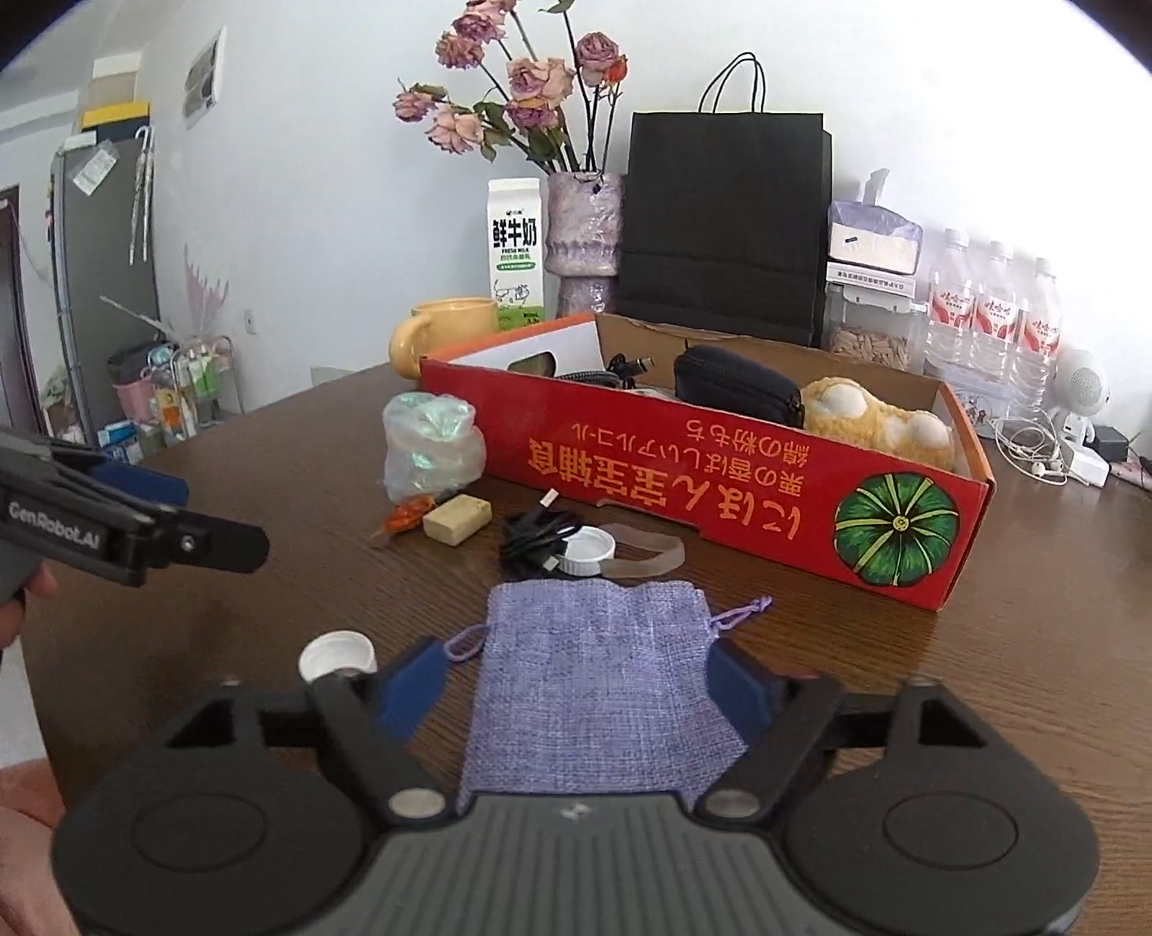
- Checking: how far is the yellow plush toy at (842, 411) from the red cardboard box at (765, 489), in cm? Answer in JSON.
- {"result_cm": 6.8}
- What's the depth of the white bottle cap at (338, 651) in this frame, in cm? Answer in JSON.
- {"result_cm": 19.0}
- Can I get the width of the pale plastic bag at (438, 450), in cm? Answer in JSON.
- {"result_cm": 5.3}
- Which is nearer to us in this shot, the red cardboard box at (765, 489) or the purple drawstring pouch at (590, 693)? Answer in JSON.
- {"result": "purple drawstring pouch"}
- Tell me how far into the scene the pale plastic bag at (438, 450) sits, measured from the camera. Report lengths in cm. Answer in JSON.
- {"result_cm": 27.2}
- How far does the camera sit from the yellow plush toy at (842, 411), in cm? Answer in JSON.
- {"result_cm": 25.3}
